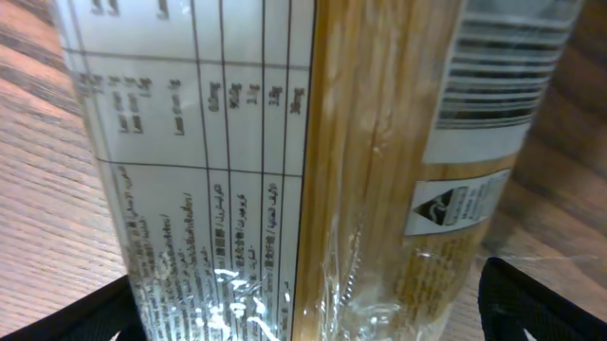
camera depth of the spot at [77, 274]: 10.4 cm
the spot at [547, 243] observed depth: 9.8 cm
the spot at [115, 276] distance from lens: 10.5 cm
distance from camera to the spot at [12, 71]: 7.4 cm
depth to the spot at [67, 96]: 7.7 cm
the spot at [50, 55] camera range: 7.2 cm
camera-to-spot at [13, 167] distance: 8.6 cm
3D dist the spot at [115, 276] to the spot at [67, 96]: 6.2 cm
